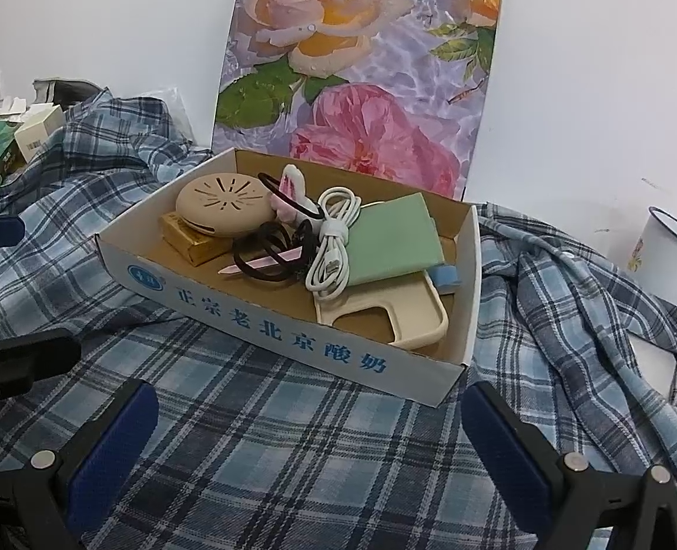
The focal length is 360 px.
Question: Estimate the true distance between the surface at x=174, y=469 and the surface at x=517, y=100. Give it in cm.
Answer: Estimated: 44.1cm.

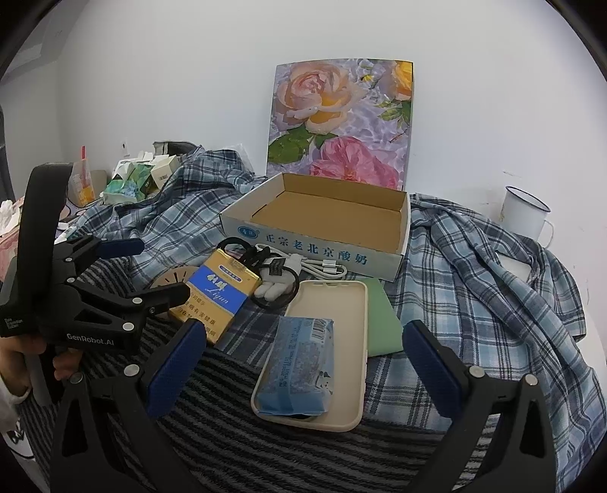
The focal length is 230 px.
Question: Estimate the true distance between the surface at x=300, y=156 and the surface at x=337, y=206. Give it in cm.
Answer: Estimated: 15.3cm.

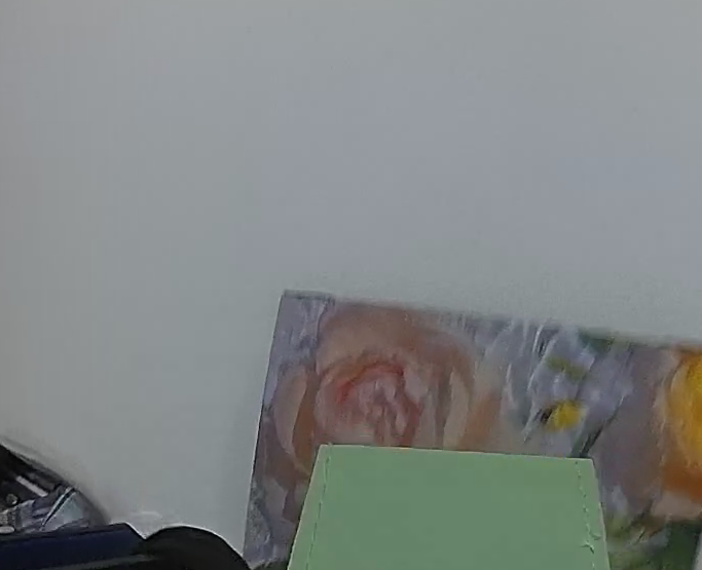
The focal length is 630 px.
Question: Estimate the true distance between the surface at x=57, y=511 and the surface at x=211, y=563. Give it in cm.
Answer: Estimated: 43.9cm.

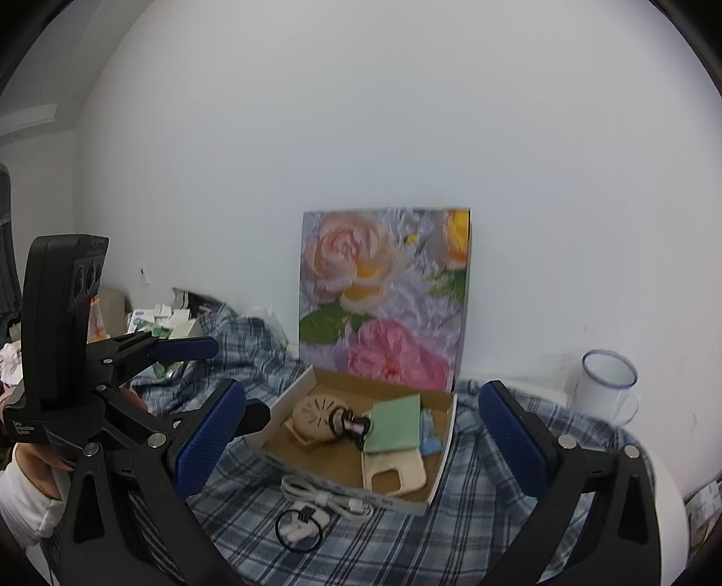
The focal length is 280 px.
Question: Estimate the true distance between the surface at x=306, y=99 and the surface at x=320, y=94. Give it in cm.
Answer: Estimated: 3.3cm.

